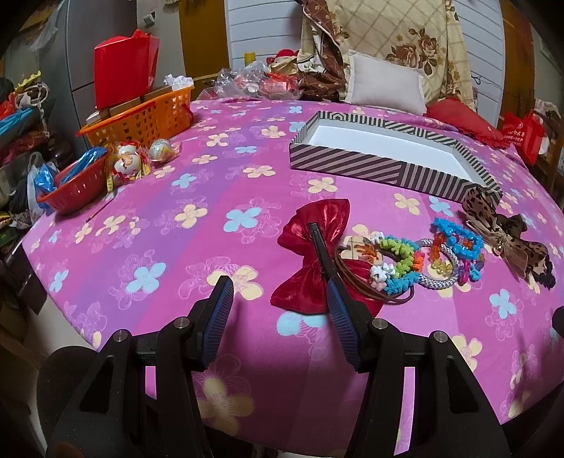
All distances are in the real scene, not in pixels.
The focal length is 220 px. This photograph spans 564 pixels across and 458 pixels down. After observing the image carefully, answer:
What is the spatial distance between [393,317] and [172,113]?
1.931ft

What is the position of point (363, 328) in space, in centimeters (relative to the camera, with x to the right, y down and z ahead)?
(3.3, 3.9, 7.5)

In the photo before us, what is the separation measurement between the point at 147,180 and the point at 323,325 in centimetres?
33.5

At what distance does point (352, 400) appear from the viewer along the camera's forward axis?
93mm

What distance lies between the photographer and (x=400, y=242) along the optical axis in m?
0.167

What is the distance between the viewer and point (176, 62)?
1.043 m

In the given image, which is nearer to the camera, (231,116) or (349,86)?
(231,116)

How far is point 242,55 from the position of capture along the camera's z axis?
98.6 cm

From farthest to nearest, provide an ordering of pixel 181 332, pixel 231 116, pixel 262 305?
pixel 231 116 > pixel 262 305 > pixel 181 332

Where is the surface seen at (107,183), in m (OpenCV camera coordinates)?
(-0.282, -0.078, 0.269)

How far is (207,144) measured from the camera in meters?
0.383

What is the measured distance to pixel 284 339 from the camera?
0.421 feet

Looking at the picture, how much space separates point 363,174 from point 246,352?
0.241 meters

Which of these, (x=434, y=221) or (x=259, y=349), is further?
(x=434, y=221)

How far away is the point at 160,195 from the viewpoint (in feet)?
0.877

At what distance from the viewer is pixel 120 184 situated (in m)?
0.301

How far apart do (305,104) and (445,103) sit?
70.3cm

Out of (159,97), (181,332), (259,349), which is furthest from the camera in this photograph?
(159,97)

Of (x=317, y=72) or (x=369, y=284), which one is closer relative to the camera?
(x=369, y=284)

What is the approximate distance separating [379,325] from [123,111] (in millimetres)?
516

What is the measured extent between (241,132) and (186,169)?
5.57 inches

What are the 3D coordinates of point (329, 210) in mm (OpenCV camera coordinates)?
(42, -17, 180)

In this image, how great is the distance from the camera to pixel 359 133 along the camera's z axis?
0.397m
